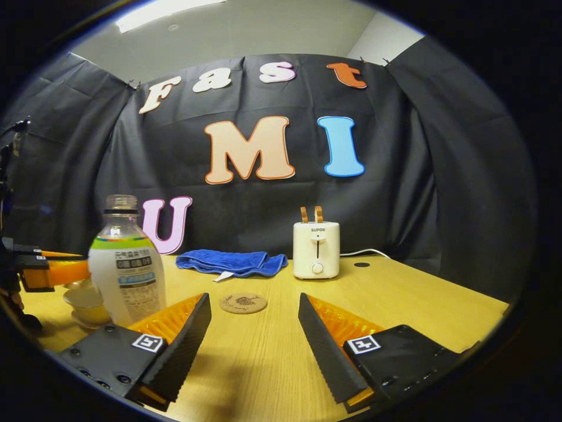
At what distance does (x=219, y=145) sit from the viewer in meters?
0.72

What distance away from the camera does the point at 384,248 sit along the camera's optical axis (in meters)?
0.68

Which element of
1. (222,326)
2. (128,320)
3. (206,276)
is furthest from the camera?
(206,276)

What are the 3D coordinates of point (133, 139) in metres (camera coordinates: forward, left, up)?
(0.686, 0.759, 0.442)

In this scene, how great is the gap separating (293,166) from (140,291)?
0.67 m

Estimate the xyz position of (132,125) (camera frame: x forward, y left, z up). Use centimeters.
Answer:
(68.4, 79.5, 55.1)

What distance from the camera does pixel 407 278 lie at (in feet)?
1.23

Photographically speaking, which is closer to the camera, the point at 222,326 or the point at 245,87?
the point at 222,326

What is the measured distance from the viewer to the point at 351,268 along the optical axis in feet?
1.70

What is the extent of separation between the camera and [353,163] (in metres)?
0.66

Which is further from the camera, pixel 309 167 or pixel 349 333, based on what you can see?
pixel 309 167

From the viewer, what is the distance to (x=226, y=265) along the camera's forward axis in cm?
54.2

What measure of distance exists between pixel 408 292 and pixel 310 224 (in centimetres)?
30.2

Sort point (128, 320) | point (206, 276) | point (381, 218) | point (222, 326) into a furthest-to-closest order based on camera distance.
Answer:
point (381, 218) > point (206, 276) > point (222, 326) > point (128, 320)

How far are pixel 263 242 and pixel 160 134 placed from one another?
2.580 ft

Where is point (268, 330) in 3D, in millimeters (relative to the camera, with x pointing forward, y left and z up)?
(227, 13, -201)

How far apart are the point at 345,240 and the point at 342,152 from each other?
0.38 meters

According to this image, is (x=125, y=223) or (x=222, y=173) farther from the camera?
(x=222, y=173)

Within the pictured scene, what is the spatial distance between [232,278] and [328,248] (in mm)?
271

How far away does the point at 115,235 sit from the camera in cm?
9.1

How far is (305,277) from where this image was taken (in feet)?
1.46

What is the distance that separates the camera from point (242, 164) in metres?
0.70

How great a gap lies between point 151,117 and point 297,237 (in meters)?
1.03
